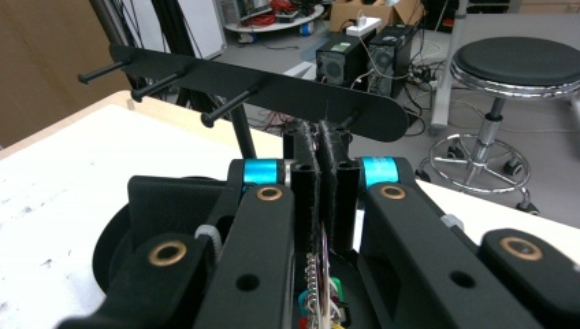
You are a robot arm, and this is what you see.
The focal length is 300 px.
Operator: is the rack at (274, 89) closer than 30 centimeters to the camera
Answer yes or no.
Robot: yes
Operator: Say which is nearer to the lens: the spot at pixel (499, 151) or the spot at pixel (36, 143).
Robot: The spot at pixel (36, 143) sits closer.
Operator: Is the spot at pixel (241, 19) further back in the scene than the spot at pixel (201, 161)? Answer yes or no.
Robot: yes
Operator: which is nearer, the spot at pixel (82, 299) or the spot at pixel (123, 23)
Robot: the spot at pixel (82, 299)
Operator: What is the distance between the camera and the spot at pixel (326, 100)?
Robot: Its depth is about 15.7 centimeters.
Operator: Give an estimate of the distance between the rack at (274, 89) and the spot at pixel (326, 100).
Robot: I'd say 3.4 centimeters.
